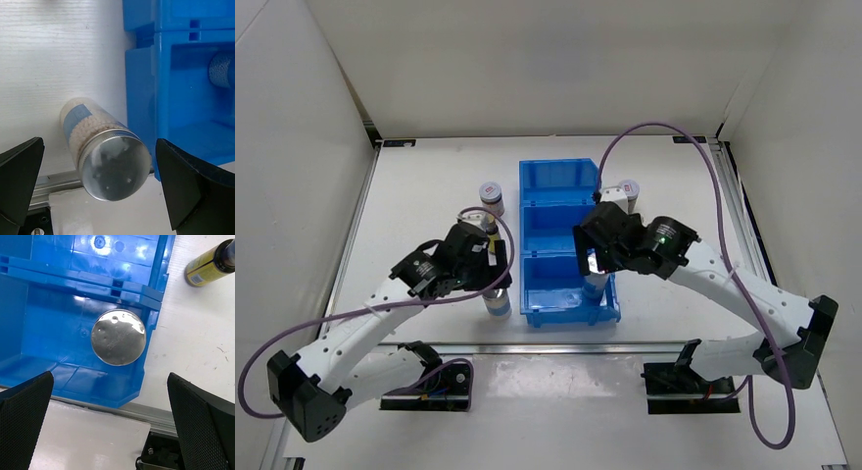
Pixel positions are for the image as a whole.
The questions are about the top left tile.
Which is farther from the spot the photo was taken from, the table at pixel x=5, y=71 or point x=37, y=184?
Point x=37, y=184.
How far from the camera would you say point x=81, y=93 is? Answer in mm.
Roughly 279 mm.
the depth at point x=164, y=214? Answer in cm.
Roughly 39.3 cm.
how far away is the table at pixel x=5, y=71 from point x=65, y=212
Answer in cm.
Roughly 22.6 cm.
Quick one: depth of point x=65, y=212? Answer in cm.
Roughly 31.5 cm.
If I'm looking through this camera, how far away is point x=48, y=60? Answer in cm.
Roughly 25.3 cm.
